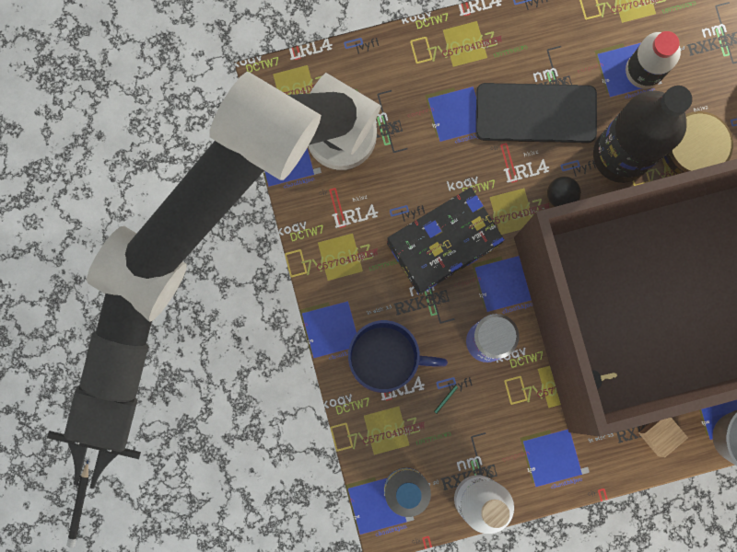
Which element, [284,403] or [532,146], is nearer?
[532,146]

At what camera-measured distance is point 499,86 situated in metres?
1.663

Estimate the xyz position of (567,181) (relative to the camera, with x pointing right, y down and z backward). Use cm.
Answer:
(25.3, -12.0, -161.8)

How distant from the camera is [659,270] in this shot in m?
1.644

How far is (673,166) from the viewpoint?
5.372 ft

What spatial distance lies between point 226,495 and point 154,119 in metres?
0.693

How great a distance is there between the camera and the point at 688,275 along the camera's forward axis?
1.643 meters

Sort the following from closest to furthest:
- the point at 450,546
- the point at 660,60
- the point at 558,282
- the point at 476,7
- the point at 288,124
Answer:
1. the point at 288,124
2. the point at 558,282
3. the point at 660,60
4. the point at 476,7
5. the point at 450,546

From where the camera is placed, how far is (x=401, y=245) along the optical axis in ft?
5.199

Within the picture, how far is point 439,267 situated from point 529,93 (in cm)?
27.0

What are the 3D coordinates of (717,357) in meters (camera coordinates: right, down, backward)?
(0.447, 0.105, -1.632)

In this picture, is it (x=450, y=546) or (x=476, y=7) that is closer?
(x=476, y=7)

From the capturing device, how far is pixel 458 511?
158.5cm

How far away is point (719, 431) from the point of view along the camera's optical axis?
61.77 inches

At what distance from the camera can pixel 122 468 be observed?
7.410 feet

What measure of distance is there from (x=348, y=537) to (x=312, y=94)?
110.7 centimetres

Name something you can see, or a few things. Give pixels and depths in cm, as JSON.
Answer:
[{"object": "pencil", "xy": [78, 507], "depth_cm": 135.0}, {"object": "ball", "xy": [563, 191], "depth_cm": 161.4}]

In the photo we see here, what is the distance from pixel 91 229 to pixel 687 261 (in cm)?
112.7
